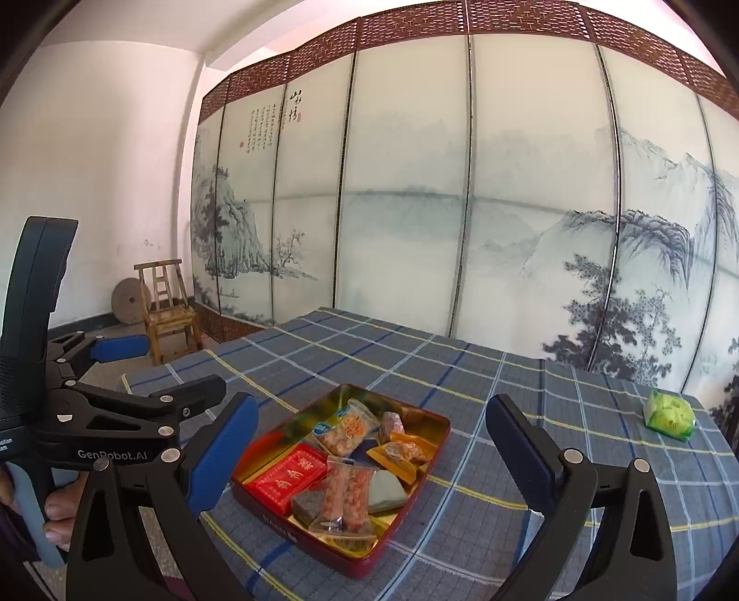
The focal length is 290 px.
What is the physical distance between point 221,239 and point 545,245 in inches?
67.19

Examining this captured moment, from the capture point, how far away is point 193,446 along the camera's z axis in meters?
0.067

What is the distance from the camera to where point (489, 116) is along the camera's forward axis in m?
0.696

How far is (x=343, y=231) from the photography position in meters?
1.078

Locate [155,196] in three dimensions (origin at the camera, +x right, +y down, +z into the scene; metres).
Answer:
(-2.251, -1.223, 2.155)

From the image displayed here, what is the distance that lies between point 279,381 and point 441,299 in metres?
0.619

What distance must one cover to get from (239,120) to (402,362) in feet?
5.463

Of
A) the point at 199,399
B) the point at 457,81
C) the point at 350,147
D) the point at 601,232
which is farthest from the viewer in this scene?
the point at 350,147

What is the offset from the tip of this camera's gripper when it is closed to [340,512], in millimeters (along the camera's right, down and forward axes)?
(-28, 142, 80)

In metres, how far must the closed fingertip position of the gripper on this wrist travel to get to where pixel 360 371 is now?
0.445

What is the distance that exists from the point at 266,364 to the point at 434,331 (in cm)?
60.3

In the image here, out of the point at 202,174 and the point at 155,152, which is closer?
the point at 202,174

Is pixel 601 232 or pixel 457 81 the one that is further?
pixel 457 81

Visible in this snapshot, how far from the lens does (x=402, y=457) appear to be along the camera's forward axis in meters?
0.305

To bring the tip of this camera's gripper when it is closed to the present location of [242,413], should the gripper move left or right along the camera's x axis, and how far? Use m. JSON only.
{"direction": "left", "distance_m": 0.048}

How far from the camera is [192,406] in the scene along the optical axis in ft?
0.393

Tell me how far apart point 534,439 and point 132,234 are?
3.283 m

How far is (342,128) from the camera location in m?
0.977

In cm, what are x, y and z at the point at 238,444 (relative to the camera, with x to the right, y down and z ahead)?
(-4.7, 4.7, 8.6)

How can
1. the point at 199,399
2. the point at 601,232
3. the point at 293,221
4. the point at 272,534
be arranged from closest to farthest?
the point at 199,399 < the point at 272,534 < the point at 601,232 < the point at 293,221

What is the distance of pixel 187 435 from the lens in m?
0.316

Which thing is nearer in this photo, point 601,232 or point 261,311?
point 601,232

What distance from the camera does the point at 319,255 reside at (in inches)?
46.62

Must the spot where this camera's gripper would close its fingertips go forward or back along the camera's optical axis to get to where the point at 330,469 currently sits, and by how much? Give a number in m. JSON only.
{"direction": "forward", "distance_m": 0.136}

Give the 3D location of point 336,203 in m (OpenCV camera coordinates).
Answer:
(-0.138, -0.441, 1.073)

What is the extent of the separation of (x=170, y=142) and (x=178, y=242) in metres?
1.154

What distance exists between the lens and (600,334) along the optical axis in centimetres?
66.1
